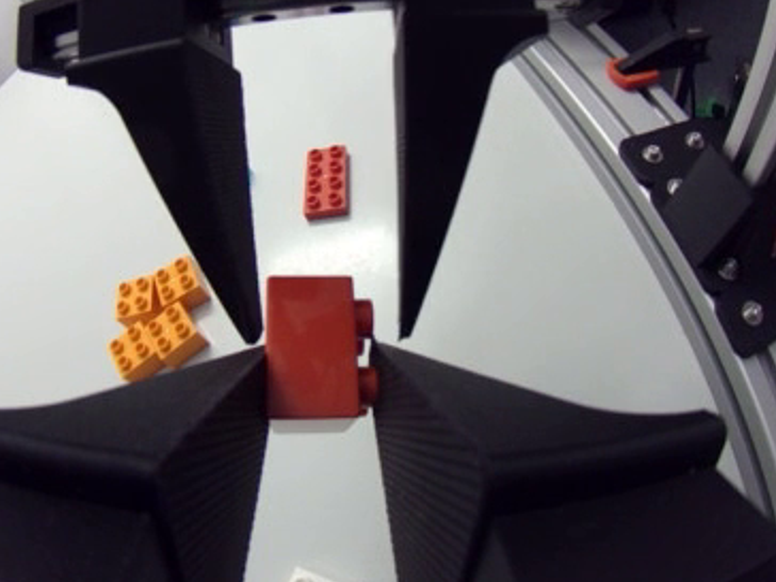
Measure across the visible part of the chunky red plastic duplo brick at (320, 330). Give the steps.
Actual span ≈ 3.6 cm
Edge pixels: (320, 276), (320, 418)
Span in pixels = 418 - 276 = 142 px
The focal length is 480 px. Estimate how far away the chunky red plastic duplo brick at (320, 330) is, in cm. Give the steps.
Depth = focal length · actual span / span in pixels = 480 · 3.6 / 142 = 12.2 cm
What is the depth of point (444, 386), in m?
0.079
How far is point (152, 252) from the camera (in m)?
0.379
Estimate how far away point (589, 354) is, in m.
0.238
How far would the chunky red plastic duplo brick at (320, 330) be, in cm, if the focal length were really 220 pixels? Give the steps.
Depth = focal length · actual span / span in pixels = 220 · 3.6 / 142 = 5.6 cm
